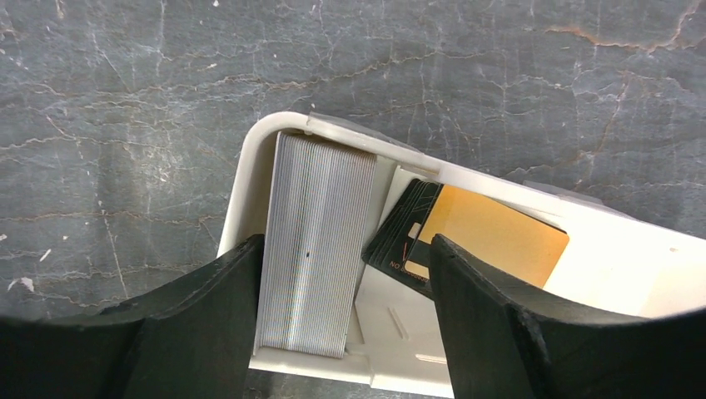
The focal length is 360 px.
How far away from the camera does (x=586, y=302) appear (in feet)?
0.742

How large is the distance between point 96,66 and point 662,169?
0.317m

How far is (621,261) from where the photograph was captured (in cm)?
22.3

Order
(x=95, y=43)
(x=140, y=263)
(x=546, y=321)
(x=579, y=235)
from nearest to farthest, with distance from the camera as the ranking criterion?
(x=546, y=321), (x=95, y=43), (x=140, y=263), (x=579, y=235)

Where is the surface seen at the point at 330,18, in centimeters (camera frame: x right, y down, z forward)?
(-1.0, -8.8, 17.3)

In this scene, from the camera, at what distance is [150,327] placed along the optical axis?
63 millimetres

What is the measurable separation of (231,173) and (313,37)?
78 mm

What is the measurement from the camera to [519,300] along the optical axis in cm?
8.0

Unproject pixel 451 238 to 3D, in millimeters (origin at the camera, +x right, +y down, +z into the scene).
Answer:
(54, 20, 194)

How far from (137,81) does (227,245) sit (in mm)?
97

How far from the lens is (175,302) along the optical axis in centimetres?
7.9

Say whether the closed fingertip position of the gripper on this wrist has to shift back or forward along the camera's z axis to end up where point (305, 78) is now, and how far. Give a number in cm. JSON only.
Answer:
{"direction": "forward", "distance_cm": 2.7}

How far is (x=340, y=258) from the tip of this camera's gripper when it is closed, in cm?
1.2

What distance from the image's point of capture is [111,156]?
0.559ft

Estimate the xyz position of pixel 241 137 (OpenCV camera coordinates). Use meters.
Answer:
(-0.055, -0.031, 0.178)

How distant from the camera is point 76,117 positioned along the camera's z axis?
16.5cm

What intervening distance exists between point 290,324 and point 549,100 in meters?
0.180

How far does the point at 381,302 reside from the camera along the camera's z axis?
0.672ft

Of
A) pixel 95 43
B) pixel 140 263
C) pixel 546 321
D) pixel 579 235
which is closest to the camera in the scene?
pixel 546 321

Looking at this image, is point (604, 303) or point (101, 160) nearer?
point (101, 160)

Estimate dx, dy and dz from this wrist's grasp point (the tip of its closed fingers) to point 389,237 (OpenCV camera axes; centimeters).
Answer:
(2.2, 0.3, 4.4)

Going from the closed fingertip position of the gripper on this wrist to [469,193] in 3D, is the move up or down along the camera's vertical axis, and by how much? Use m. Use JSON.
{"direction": "up", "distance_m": 0.021}

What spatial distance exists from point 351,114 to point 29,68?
0.145 m

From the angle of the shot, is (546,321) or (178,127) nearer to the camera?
(546,321)

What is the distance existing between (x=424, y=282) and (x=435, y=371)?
0.052 metres

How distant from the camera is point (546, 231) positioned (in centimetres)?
20.2

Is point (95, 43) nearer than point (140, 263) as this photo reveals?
Yes
